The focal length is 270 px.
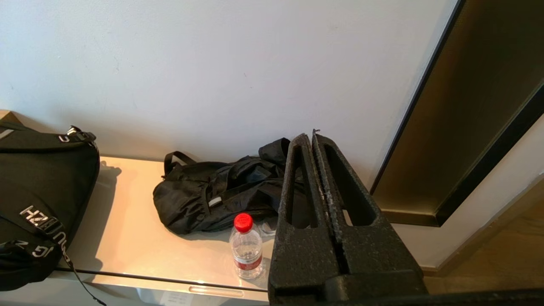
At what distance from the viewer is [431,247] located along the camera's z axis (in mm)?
1147

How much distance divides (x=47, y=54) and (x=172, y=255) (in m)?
0.568

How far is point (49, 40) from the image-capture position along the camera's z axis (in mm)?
623

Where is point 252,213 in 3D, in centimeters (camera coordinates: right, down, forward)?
(-5.0, 13.3, 62.1)

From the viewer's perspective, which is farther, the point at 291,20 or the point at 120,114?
the point at 120,114

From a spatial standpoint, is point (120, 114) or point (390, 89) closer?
point (390, 89)

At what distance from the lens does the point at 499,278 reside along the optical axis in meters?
1.380

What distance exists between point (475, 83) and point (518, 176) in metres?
0.383

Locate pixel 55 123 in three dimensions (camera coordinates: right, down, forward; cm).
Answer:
(-66.1, -9.7, 82.2)

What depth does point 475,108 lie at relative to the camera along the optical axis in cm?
63.8

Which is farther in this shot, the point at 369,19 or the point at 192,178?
the point at 192,178

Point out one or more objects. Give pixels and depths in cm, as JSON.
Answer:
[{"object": "red-capped bottle", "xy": [246, 246], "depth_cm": 52.4}, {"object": "crumpled black bag", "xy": [212, 195], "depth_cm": 70.0}, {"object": "pale counter", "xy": [127, 238], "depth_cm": 70.2}]

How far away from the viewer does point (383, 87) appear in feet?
2.021

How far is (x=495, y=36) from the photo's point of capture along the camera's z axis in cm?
51.6

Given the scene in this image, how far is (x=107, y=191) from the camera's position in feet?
2.637

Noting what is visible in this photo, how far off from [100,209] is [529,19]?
1.050 meters

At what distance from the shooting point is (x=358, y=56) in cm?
57.0

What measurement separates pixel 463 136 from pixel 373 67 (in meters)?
0.330
